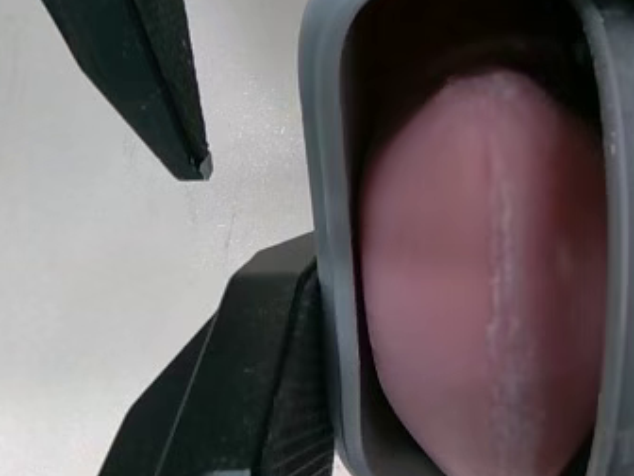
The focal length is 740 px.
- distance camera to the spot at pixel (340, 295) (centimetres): 7.1
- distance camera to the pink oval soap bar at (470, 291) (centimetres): 5.9
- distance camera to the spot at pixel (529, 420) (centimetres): 6.1
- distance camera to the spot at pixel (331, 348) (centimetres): 7.3
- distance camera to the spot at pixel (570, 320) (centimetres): 5.8
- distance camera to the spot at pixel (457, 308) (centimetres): 6.0
